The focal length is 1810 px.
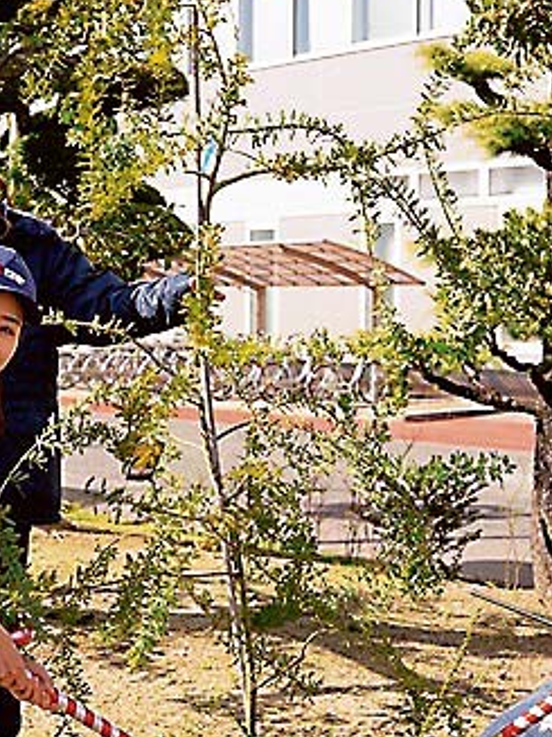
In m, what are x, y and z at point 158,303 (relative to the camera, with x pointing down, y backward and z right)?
(-0.16, -4.52, -0.29)

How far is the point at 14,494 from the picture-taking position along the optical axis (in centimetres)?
497

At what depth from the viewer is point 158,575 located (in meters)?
4.08

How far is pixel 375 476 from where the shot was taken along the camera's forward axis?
4.00 meters

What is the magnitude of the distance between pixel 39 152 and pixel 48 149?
0.14 metres

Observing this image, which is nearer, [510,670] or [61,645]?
[61,645]

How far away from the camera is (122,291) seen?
469 cm

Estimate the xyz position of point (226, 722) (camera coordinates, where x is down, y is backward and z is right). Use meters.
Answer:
(1.23, -6.22, -0.17)

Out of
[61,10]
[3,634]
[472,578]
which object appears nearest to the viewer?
[3,634]

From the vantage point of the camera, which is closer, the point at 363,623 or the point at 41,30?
the point at 363,623

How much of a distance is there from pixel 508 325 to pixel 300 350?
369 centimetres

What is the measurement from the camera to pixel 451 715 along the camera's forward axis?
4073 mm

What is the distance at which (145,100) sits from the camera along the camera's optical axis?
4629 mm

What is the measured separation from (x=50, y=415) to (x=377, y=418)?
3.97 ft

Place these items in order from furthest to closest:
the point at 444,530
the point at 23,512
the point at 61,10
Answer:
the point at 444,530 → the point at 61,10 → the point at 23,512

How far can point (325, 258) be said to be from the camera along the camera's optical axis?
67.9ft

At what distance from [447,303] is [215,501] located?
3609 millimetres

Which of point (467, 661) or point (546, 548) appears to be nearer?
point (467, 661)

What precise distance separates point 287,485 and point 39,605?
63 centimetres

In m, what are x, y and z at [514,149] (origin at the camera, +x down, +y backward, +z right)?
(-1.10, -9.27, 1.21)

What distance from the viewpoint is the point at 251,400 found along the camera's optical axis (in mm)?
4092

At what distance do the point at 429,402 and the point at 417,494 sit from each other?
21195 millimetres

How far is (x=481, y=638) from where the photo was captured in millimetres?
7837
